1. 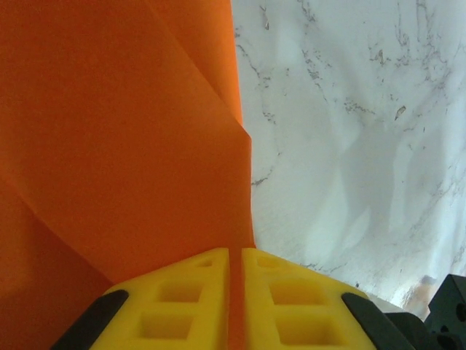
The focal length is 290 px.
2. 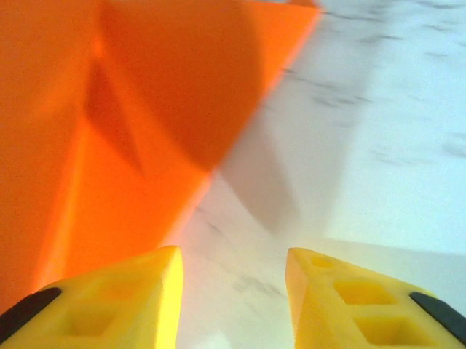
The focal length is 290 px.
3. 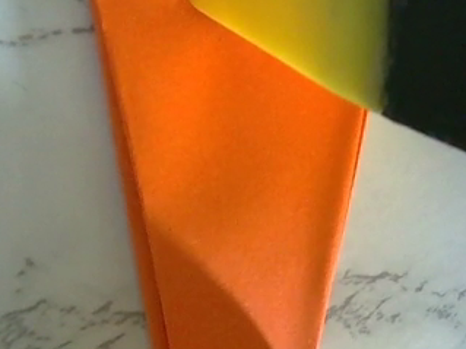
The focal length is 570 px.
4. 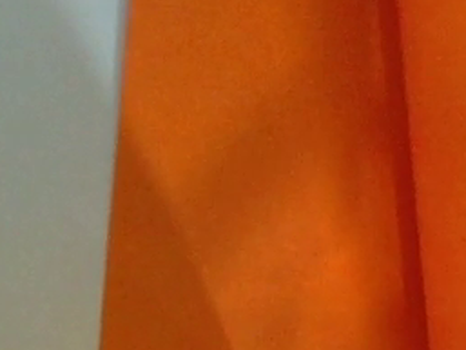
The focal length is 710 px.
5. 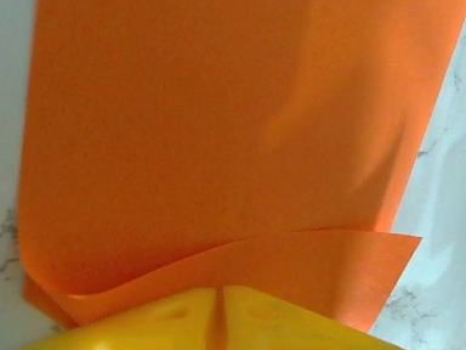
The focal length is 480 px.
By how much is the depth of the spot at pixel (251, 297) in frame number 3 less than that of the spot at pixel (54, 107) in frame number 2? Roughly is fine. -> 5 cm.
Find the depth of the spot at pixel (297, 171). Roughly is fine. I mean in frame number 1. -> About 11 cm.
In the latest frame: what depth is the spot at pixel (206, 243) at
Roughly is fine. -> About 8 cm.
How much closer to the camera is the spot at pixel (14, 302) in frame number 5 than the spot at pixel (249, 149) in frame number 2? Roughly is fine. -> 4 cm.
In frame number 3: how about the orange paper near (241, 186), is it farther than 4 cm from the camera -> Yes.
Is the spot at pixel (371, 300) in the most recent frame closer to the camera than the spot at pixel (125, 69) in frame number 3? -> No.
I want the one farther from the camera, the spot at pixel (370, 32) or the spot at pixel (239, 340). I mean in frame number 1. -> The spot at pixel (370, 32).
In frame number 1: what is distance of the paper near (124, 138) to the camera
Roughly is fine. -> About 6 cm.
